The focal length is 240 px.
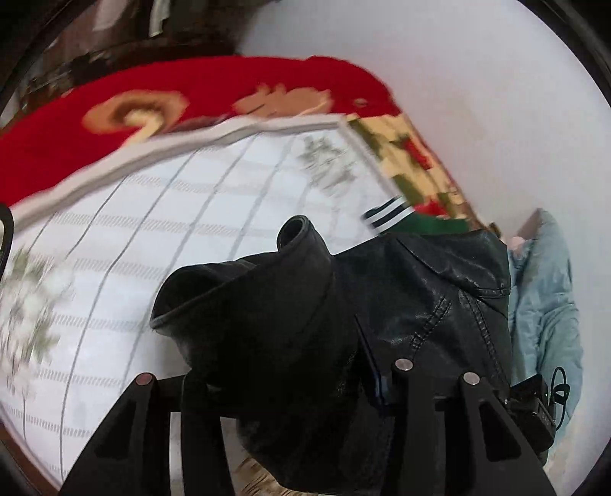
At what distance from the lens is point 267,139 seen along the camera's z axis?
33.8 cm

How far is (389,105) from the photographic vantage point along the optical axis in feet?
2.342

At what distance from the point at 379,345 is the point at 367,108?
711 mm

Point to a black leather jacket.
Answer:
[382, 305]

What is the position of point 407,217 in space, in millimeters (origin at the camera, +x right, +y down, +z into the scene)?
(167, -64, 353)

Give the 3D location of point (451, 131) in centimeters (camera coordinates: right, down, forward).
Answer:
(58.9, -50.3, 70.7)

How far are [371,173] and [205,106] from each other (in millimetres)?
349

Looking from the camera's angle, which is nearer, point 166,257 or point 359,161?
point 166,257

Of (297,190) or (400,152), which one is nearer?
(297,190)

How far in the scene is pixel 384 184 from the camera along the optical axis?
46.5 cm

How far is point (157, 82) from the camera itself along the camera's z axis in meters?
0.244

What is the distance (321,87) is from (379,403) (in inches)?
24.86

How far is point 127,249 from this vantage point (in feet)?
0.607

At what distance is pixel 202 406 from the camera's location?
0.059 m

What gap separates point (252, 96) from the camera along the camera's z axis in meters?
0.346

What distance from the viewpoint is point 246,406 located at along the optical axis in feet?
0.265

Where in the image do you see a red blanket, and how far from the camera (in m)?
(153, 99), 0.239 m

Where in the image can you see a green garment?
[431,223]

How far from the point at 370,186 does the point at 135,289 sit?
426 millimetres

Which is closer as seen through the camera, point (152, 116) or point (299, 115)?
point (152, 116)

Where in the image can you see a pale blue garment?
(546, 313)

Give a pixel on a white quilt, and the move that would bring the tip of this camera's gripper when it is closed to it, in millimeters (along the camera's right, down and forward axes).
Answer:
[160, 236], offset (-149, -56, 79)
